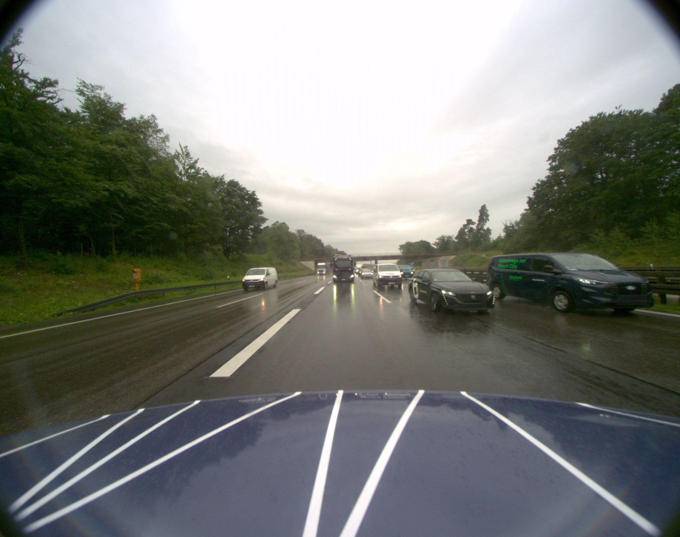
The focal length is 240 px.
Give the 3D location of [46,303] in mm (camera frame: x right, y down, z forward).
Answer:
(-13711, 1485, 11090)

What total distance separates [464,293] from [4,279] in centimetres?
2082

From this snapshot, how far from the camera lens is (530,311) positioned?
854 centimetres

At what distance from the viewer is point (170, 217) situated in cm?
2658

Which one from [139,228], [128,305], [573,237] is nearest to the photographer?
[128,305]

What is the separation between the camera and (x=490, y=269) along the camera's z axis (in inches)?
434

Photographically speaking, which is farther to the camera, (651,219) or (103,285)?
(651,219)

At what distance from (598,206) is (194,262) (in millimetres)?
62011

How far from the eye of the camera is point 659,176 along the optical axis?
32.9m

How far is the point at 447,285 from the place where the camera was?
848cm

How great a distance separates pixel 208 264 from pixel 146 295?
17329mm

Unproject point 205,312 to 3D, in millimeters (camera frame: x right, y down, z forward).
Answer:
(-5806, 1768, 10219)

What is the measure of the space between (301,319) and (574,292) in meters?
8.51

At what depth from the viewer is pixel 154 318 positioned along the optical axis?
30.5ft

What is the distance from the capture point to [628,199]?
41.5 meters

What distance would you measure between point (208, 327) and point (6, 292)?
11168mm

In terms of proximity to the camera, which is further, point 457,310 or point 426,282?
point 426,282

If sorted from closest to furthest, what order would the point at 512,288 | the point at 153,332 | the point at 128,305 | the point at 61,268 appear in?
the point at 153,332 → the point at 512,288 → the point at 128,305 → the point at 61,268

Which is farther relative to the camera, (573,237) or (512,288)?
(573,237)

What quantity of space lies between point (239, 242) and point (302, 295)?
1313 inches

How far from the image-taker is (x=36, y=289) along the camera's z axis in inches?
460

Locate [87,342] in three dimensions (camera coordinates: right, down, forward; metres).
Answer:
(-6.69, 1.87, 6.30)

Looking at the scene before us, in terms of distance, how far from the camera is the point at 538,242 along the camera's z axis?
6194 cm
